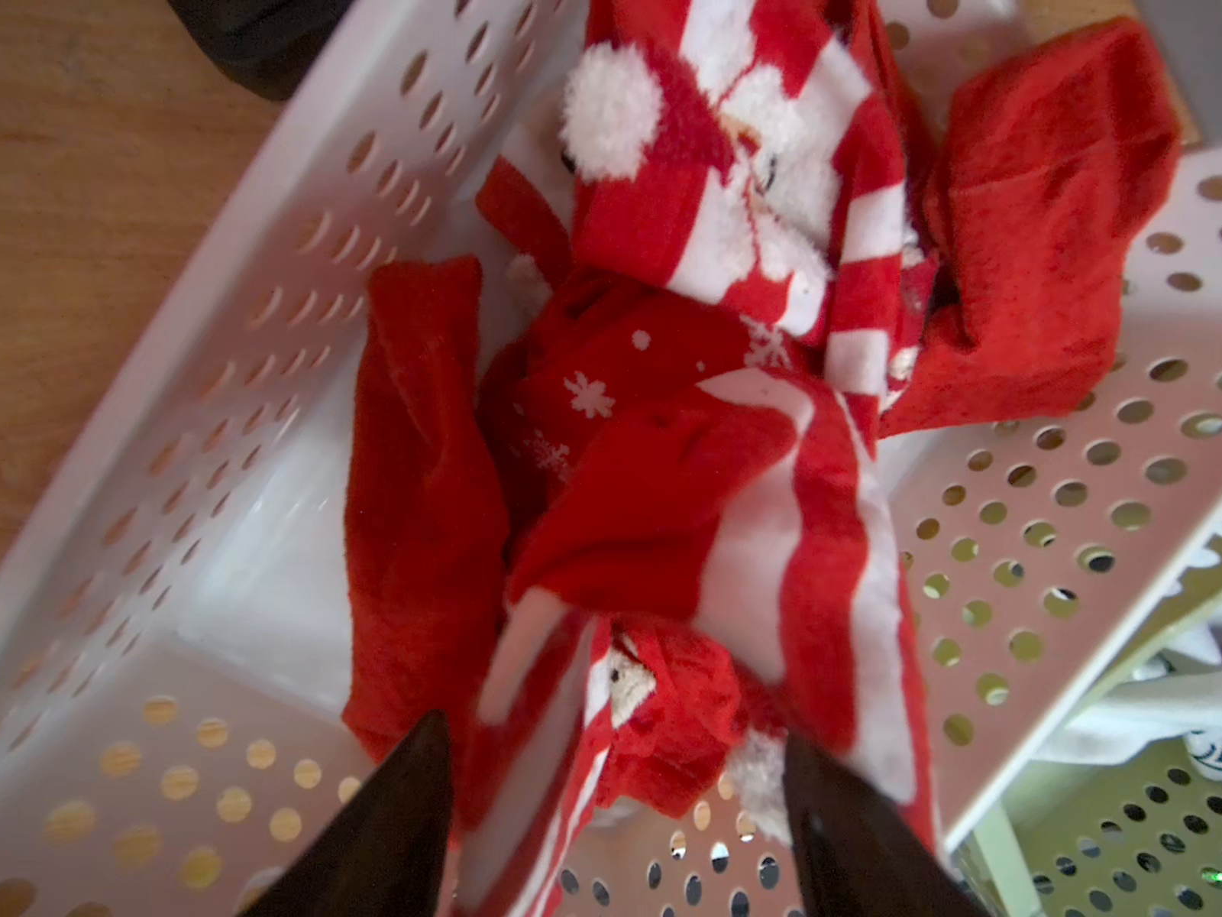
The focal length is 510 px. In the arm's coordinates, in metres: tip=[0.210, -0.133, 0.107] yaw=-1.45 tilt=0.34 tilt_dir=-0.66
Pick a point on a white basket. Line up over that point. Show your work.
White basket: pixel (227, 397)
Spot straight below the gripper: (551, 538)
Offset right in the picture ≈ -0.067 m
Offset up in the picture ≈ 0.057 m
Picture right, in the arm's axes = (cos(yaw), sin(yaw)) = (cos(-1.45), sin(-1.45)) = (0.121, -0.993)
Picture up, in the arm's axes = (-sin(yaw), cos(yaw)) = (0.993, 0.121)
Move = offset right · picture right + offset up · picture up = -0.067 · (0.121, -0.993) + 0.057 · (0.993, 0.121) = (0.048, 0.073) m
Target = tip + move = (0.210, -0.133) + (0.048, 0.073) = (0.258, -0.060) m
Distance to move = √(0.048² + 0.073²) = 0.087 m
Lined up before moving (within 0.02 m)? 0.087 ≥ 0.02, so no
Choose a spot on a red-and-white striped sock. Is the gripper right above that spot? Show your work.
Red-and-white striped sock: pixel (806, 557)
Spot straight below the gripper: (551, 538)
Offset right in the picture ≈ 0.029 m
Offset up in the picture ≈ 0.035 m (as if seen from straight overhead; perspective puts the point's pixel below the landing spot)
Picture right, in the arm's axes = (cos(yaw), sin(yaw)) = (cos(-1.45), sin(-1.45)) = (0.121, -0.993)
Picture up, in the arm's axes = (-sin(yaw), cos(yaw)) = (0.993, 0.121)
Move = offset right · picture right + offset up · picture up = 0.029 · (0.121, -0.993) + 0.035 · (0.993, 0.121) = (0.038, -0.025) m
Target = tip + move = (0.210, -0.133) + (0.038, -0.025) = (0.248, -0.158) m
Distance to move = √(0.038² + (-0.025)²) = 0.045 m
Lined up (within 0.02 m)? 0.045 ≥ 0.02, so no
